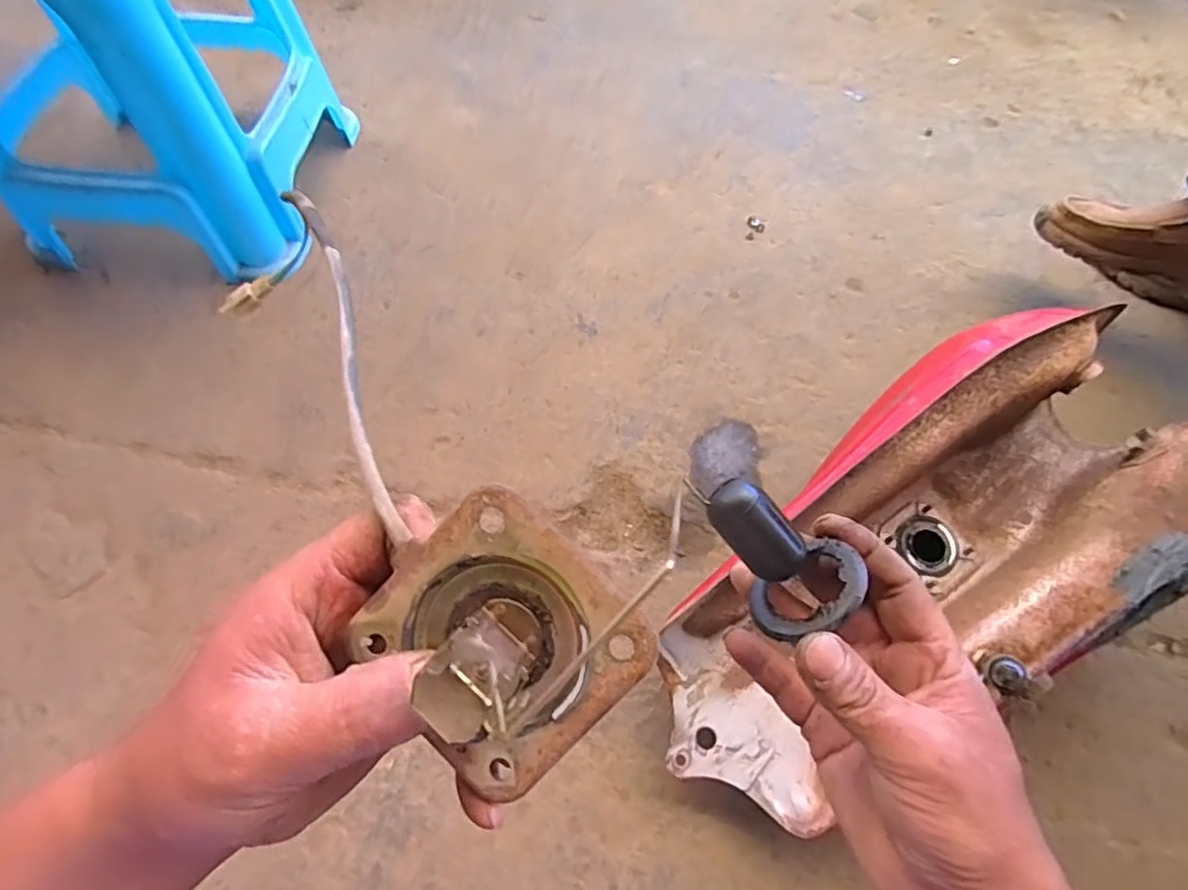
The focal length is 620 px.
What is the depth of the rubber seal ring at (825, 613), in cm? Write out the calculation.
Edge pixels: (759, 630), (861, 557)
Real size ≈ 5.5 cm
Size in pixels = sqrt((861 - 759)^2 + (630 - 557)^2) = 125 px
Depth = focal length * real size / size in pixels = 620 * 5.5 / 125 = 27.3 cm
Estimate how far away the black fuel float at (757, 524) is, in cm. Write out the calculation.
Edge pixels: (719, 486), (793, 575)
Real size ≈ 5.1 cm
Size in pixels = sqrt((793 - 719)^2 + (575 - 486)^2) = 116 px
Depth = focal length * real size / size in pixels = 620 * 5.1 / 116 = 27.3 cm
